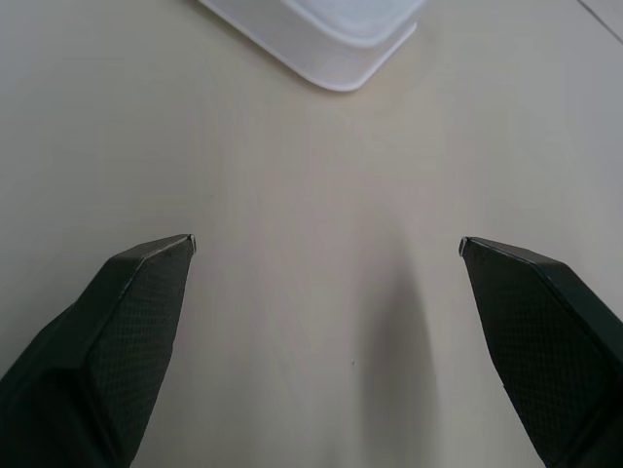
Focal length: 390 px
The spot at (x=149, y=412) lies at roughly 7.4 cm from the camera.
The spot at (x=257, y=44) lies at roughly 13.5 cm from the camera.
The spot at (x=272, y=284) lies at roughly 10.6 cm from the camera.
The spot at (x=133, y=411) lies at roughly 6.7 cm from the camera.
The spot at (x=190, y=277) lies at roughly 11.5 cm from the camera.
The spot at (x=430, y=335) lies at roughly 11.4 cm from the camera.
